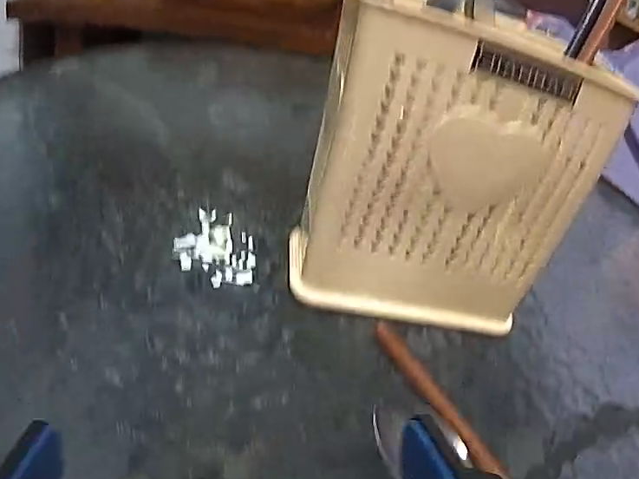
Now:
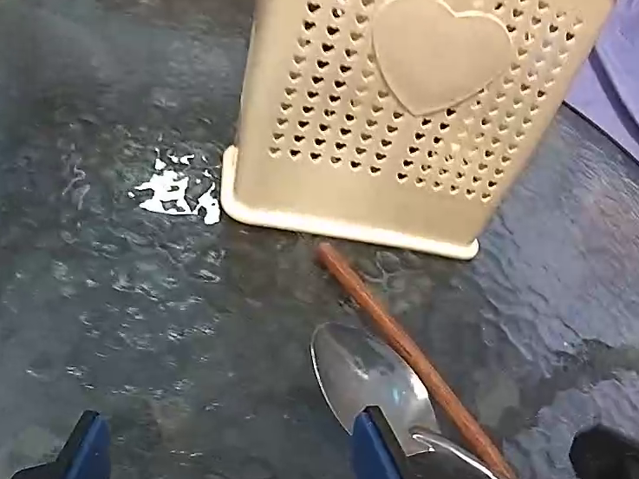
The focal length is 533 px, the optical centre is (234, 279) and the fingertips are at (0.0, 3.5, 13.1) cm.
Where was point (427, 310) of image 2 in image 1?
[466, 382]
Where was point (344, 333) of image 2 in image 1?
[398, 404]
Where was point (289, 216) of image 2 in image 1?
[350, 299]
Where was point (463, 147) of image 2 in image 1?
[501, 238]
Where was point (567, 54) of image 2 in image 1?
[592, 156]
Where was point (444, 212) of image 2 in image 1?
[484, 293]
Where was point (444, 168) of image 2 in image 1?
[484, 256]
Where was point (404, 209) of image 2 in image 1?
[450, 292]
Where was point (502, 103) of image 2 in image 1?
[535, 200]
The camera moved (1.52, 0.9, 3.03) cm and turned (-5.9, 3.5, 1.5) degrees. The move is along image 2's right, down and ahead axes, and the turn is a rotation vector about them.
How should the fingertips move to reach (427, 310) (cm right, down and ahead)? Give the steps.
Same point in image 1: (466, 382)
Lens distortion: too large to triangulate
Estimated depth ≈ 22.7 cm
Right of the camera ≈ 8.6 cm
Down from the camera ≈ 1.4 cm
Offset = (right, down, depth) − fingertips = (8.6, 1.4, 22.7) − (0.0, 3.5, 13.1) = (8.6, -2.1, 9.6) cm
Between the fingers? no
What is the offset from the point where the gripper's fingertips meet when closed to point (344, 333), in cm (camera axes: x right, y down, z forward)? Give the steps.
Same point in image 1: (398, 404)
Lens distortion: too large to triangulate
Estimated depth ≈ 20.0 cm
Right of the camera = (x − centre x) × depth ÷ focal length = (344 − 234) × 20.0 ÷ 533 = 4.1 cm
Down from the camera = (y − centre y) × depth ÷ focal length = (333 − 279) × 20.0 ÷ 533 = 2.0 cm
Offset = (right, down, depth) − fingertips = (4.1, 2.0, 20.0) − (0.0, 3.5, 13.1) = (4.1, -1.5, 6.9) cm
Between the fingers? no
